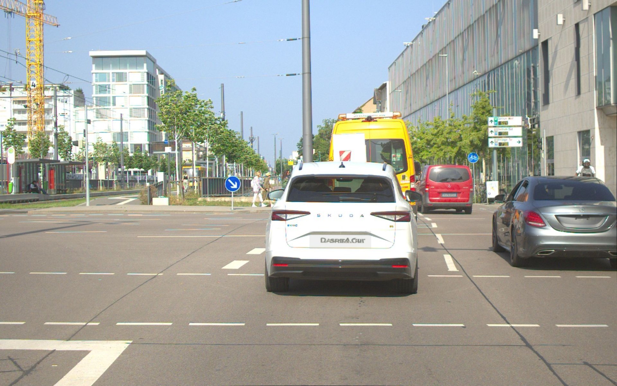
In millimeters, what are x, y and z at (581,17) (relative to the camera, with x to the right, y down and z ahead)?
(14261, -8838, 57033)

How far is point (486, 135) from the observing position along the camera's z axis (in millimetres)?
63446

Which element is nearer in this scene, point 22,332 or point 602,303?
point 22,332

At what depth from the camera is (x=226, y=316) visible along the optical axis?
37.4 feet

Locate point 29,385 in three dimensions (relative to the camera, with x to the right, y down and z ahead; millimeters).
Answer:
(-1976, 1389, 7842)

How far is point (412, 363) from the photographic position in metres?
8.87

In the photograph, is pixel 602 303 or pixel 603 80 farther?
pixel 603 80

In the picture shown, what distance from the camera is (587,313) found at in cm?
1174

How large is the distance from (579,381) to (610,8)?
46.4 m

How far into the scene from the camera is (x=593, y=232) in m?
15.8

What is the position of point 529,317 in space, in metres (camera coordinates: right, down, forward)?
(2.33, 1.33, 11.52)

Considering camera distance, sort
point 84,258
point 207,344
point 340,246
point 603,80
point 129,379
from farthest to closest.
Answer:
1. point 603,80
2. point 84,258
3. point 340,246
4. point 207,344
5. point 129,379

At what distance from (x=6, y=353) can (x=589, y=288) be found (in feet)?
26.4

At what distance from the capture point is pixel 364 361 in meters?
8.76

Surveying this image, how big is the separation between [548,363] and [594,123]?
4790 cm

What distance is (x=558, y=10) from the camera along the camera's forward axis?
204 feet

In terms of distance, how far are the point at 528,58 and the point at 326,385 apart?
6582 centimetres

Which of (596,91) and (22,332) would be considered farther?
(596,91)

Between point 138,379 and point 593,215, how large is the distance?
933 centimetres

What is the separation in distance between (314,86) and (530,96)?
2685 cm

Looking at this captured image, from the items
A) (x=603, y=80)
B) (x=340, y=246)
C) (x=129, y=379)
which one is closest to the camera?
(x=129, y=379)

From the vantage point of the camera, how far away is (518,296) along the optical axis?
13.5m

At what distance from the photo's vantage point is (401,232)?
12.2m
